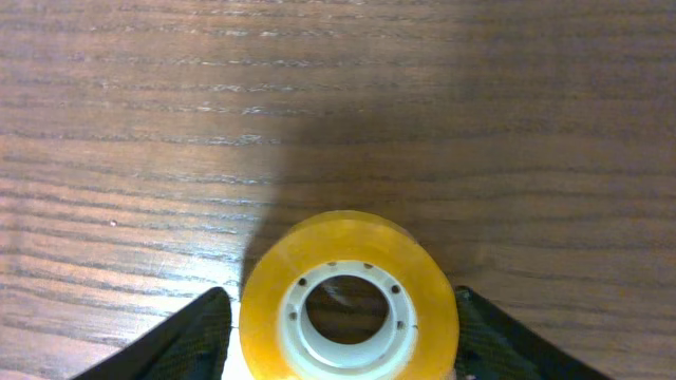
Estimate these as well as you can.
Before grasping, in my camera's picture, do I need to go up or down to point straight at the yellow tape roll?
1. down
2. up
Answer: 2. up
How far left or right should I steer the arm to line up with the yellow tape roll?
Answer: Right 0.2 centimetres
